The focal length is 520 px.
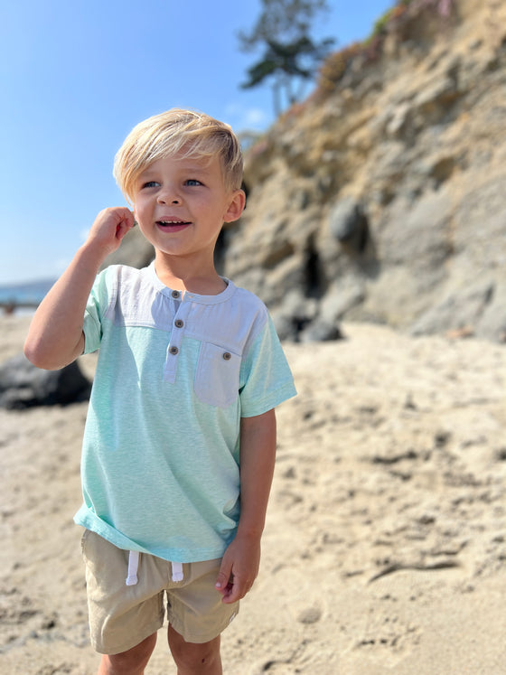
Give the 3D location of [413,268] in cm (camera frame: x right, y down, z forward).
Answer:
(281, -120, 909)

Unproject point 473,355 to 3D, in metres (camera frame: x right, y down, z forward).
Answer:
(2.42, 0.20, 5.68)

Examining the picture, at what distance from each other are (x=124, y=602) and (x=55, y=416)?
160 inches

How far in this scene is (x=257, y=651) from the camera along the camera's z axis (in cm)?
183

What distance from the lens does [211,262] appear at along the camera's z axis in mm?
1318

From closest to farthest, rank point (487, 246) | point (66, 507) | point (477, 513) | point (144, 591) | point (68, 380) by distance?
1. point (144, 591)
2. point (477, 513)
3. point (66, 507)
4. point (68, 380)
5. point (487, 246)

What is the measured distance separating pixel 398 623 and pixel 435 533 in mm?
658

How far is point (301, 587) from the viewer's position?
217cm

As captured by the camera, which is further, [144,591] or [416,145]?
[416,145]

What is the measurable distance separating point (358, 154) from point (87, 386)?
7.69 meters

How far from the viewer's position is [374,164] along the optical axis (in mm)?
10008

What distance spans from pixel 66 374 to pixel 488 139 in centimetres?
724

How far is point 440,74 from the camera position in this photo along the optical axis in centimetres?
889

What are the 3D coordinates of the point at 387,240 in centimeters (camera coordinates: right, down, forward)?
(249, -179, 962)

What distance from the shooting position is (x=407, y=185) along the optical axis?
934 centimetres

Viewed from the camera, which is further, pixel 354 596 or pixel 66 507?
pixel 66 507

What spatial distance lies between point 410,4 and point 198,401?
10937 millimetres

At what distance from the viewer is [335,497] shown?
2.83 meters

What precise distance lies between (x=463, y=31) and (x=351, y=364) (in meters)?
6.87

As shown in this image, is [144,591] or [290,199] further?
[290,199]

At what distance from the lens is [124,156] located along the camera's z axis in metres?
1.25

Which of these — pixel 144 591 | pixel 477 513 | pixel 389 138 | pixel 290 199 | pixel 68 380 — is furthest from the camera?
pixel 290 199

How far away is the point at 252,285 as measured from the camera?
1202cm
